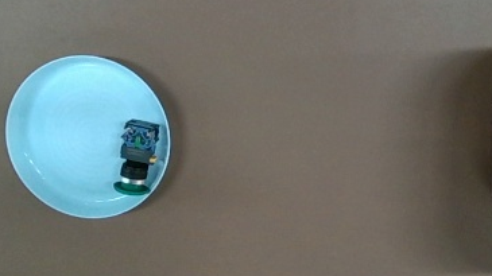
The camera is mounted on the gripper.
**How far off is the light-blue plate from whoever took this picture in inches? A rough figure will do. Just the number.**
23

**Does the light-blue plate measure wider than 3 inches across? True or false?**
True.

